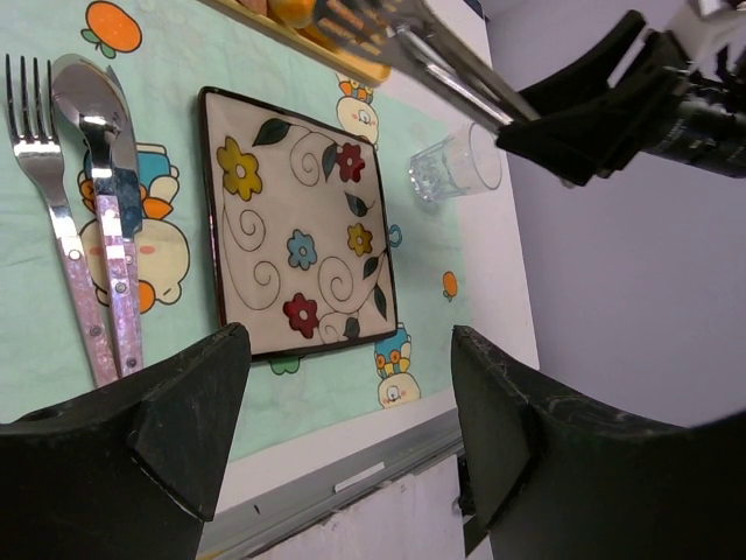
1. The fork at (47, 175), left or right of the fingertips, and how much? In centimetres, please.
Something like 18.2 centimetres left.
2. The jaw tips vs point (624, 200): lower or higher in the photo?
In the photo, the jaw tips appear lower than point (624, 200).
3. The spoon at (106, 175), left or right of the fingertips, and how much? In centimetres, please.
Something like 15.7 centimetres left.
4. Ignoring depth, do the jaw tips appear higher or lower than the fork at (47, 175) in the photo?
The jaw tips are lower in the photo.
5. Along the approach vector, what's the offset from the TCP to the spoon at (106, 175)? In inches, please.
Close to 5.9 inches.
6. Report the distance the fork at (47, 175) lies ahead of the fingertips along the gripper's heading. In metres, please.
About 0.135 metres.
